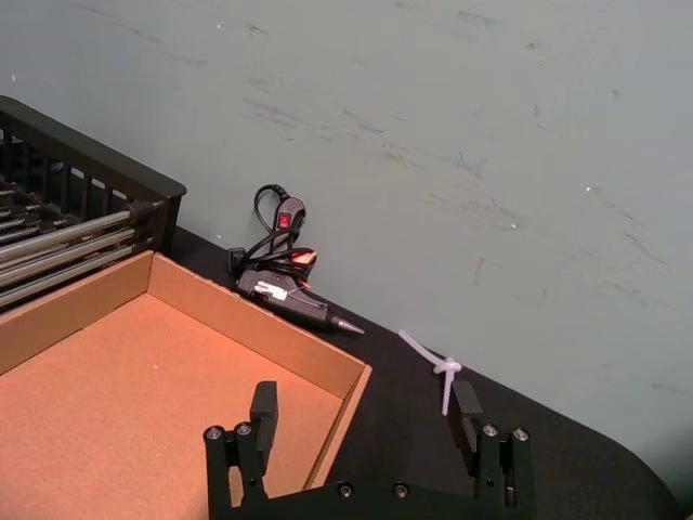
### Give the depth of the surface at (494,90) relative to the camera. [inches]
13.0

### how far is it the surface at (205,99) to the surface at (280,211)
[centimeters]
13.6

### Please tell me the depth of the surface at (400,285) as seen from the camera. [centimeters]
41.6

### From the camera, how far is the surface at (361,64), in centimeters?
35.6

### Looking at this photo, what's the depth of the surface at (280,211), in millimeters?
396

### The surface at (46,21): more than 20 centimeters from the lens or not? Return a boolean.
true

